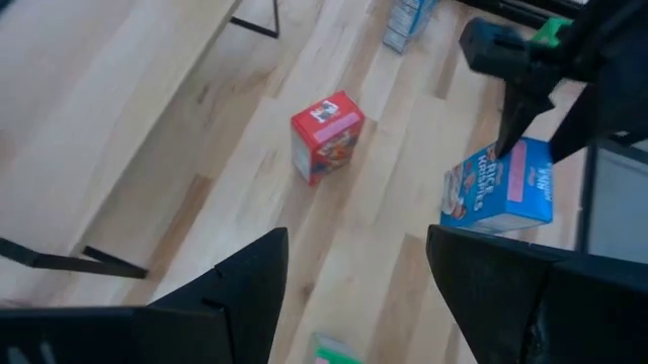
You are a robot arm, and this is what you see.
the red cardboard cereal box located at (327,125) distance (gripper tips):
25.4 cm.
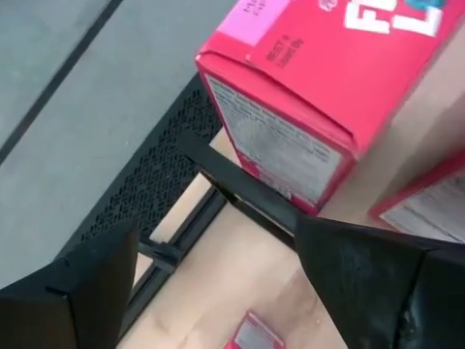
the box located at (441,209) distance (gripper tips):
7.9 cm.
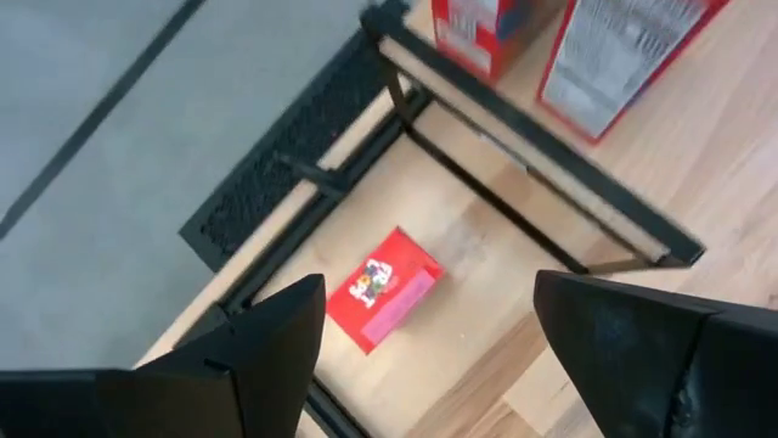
the box located at (384,287) distance (gripper tips):
13.5 cm.
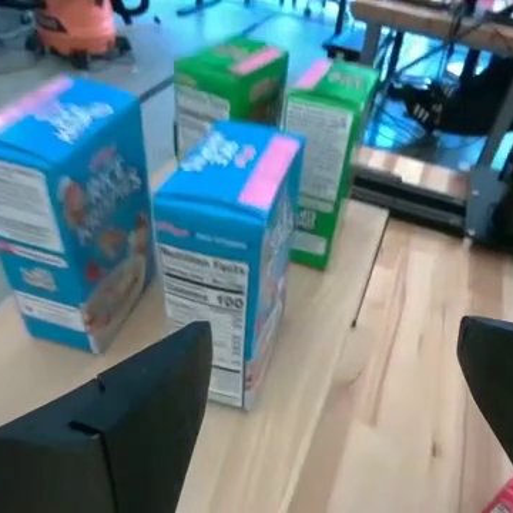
the box located at (52,151) distance (gripper tips):
13.8 cm.
